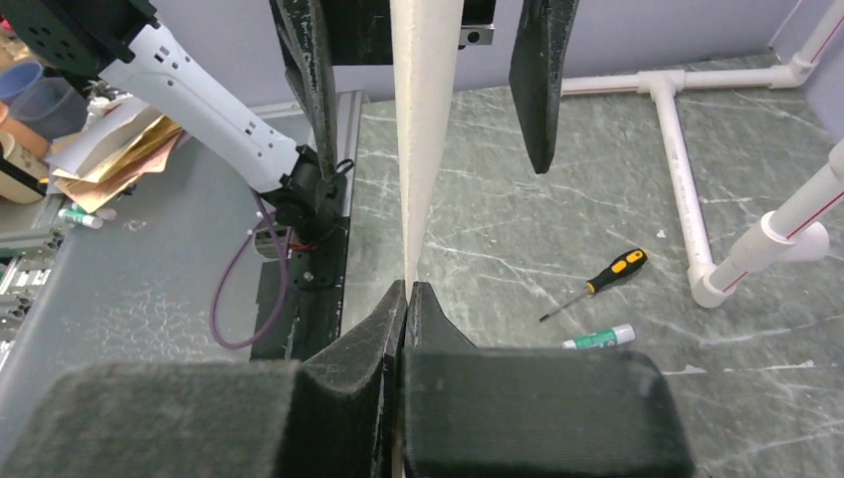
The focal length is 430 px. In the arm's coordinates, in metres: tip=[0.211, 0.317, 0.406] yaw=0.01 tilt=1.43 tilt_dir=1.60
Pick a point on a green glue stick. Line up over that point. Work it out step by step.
Green glue stick: pixel (616, 336)
Spot straight below the gripper: (476, 440)
Error right in the image ≈ 0.169 m
Error up in the image ≈ 0.106 m
Image right, in the arm's axes = (cos(yaw), sin(yaw)) = (cos(0.01), sin(0.01)) = (1.000, 0.010)
Image up, in the arm's axes = (-sin(yaw), cos(yaw)) = (-0.010, 1.000)
Move = error right × image right + error up × image up = 0.169 × (1.000, 0.010) + 0.106 × (-0.010, 1.000) = (0.168, 0.108) m
Goal = tip + move = (0.211, 0.317) + (0.168, 0.108) = (0.379, 0.425) m
Distance to move = √(0.168² + 0.108²) = 0.200 m
Lined up already (within 0.02 m)? 0.200 ≥ 0.02, so no
